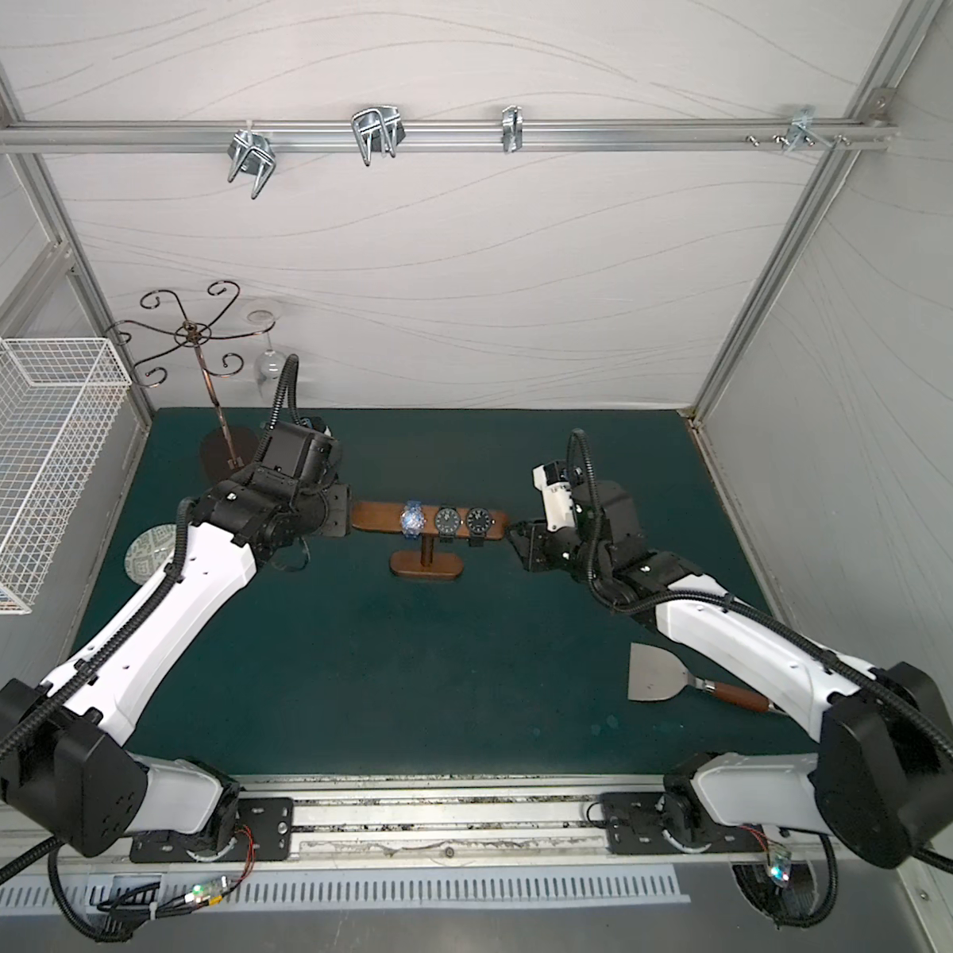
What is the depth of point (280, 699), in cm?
85.6
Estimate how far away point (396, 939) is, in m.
0.680
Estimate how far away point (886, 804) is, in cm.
41.7
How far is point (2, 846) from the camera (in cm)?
73.9
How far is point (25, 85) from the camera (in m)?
0.791
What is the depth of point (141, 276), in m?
1.018
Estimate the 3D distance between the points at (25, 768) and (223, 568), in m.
0.193
